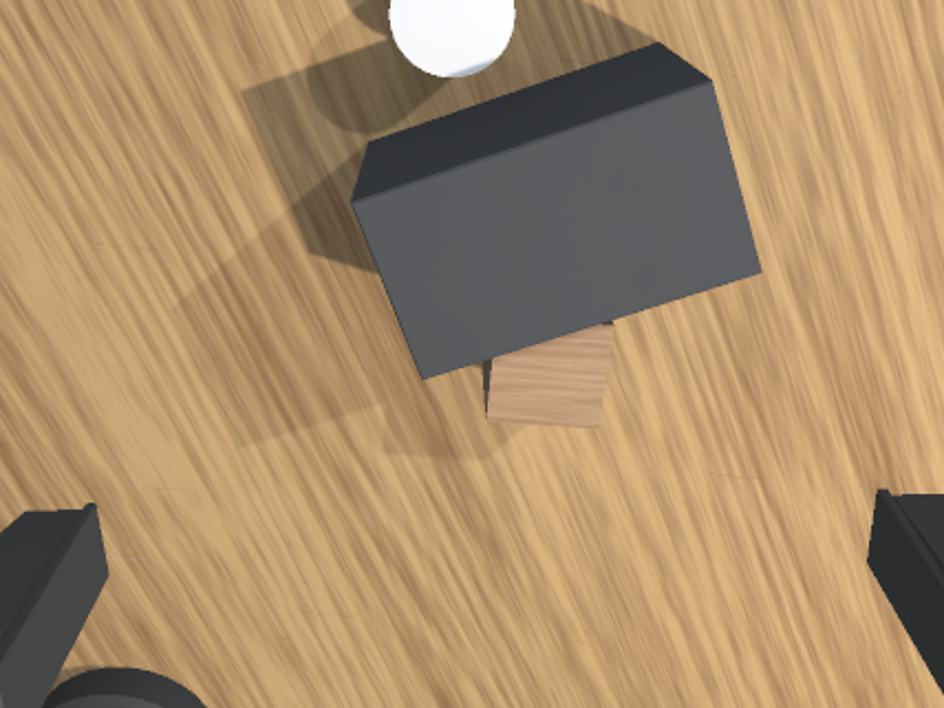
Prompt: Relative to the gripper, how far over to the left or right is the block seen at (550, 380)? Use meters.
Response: 0.03m right

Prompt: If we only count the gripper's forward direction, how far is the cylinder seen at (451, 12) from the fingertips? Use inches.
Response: roughly 9in

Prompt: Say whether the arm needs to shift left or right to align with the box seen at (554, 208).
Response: right

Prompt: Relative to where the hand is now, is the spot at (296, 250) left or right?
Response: left

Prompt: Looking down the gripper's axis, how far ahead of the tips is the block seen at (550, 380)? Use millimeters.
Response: roughly 217mm

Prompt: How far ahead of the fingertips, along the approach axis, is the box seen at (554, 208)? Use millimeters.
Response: roughly 181mm

